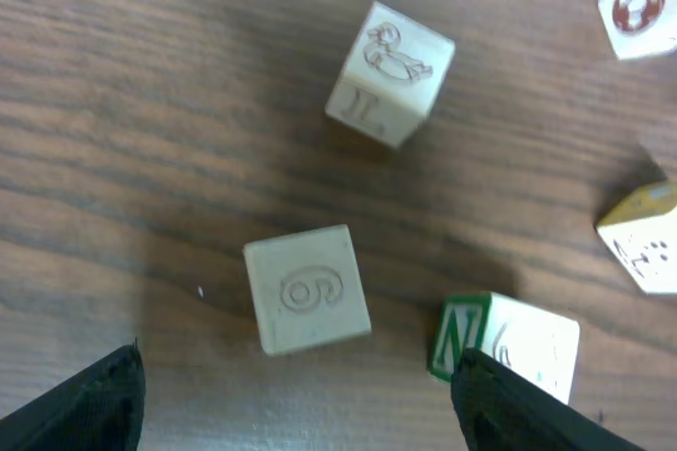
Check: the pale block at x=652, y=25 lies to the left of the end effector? no
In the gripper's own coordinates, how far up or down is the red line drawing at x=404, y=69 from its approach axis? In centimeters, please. 6.0cm up
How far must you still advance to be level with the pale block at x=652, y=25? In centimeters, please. 11.4cm
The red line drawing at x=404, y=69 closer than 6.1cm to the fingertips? no
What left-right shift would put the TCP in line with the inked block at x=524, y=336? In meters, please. 0.067m to the right
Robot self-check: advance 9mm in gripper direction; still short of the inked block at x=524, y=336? yes
